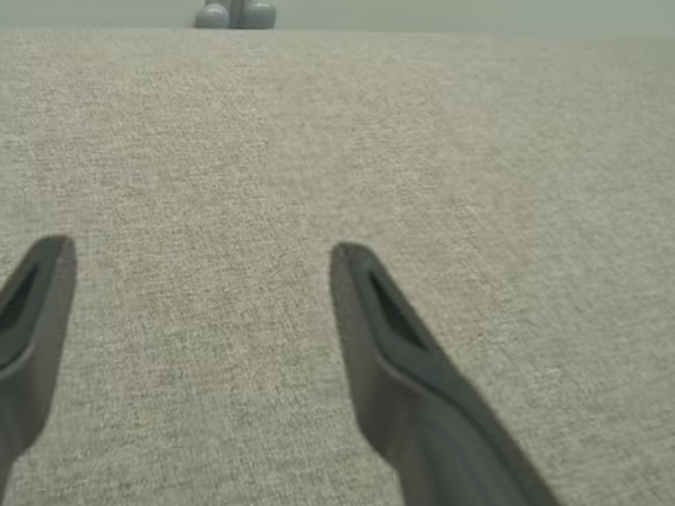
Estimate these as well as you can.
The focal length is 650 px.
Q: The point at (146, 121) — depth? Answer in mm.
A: 258
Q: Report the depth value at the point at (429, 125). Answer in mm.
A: 317
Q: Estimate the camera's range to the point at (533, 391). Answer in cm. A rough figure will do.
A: 22
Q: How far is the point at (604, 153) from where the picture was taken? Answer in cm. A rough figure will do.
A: 34
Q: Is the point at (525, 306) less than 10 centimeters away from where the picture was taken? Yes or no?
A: No.
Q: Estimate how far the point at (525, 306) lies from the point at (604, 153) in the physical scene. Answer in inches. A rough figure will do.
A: 5
